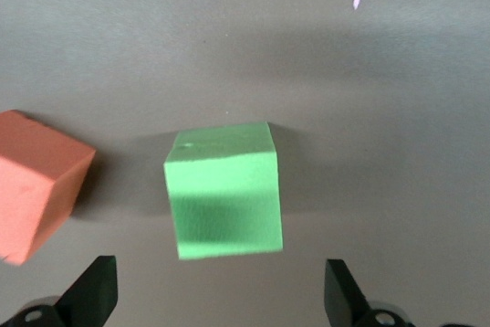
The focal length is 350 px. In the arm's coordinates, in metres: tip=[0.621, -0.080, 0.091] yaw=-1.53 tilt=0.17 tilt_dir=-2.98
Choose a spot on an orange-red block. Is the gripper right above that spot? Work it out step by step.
Orange-red block: at (12, 185)
Where the gripper would land: (224, 235)
Offset right in the image ≈ -0.113 m
Offset up in the image ≈ 0.034 m
Image right, in the arm's axes = (cos(yaw), sin(yaw)) = (cos(-1.53), sin(-1.53)) = (0.041, -0.999)
Image up, in the arm's axes = (-sin(yaw), cos(yaw)) = (0.999, 0.041)
Move = offset right * image right + offset up * image up = -0.113 * (0.041, -0.999) + 0.034 * (0.999, 0.041) = (0.029, 0.114) m
Target = tip + move = (0.621, -0.080) + (0.029, 0.114) = (0.650, 0.034) m
Length of the move = sqrt(0.029^2 + 0.114^2) = 0.118 m
Lined up (within 0.02 m)? 0.118 >= 0.02, so no
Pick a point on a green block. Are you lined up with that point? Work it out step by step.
Green block: at (225, 191)
Where the gripper would land: (224, 235)
Offset right in the image ≈ 0.002 m
Offset up in the image ≈ 0.027 m
Image right, in the arm's axes = (cos(yaw), sin(yaw)) = (cos(-1.53), sin(-1.53)) = (0.041, -0.999)
Image up, in the arm's axes = (-sin(yaw), cos(yaw)) = (0.999, 0.041)
Move = offset right * image right + offset up * image up = 0.002 * (0.041, -0.999) + 0.027 * (0.999, 0.041) = (0.027, -0.001) m
Target = tip + move = (0.621, -0.080) + (0.027, -0.001) = (0.648, -0.081) m
Length of the move = sqrt(0.027^2 + (-0.001)^2) = 0.027 m
Lined up (within 0.02 m)? 0.027 >= 0.02, so no
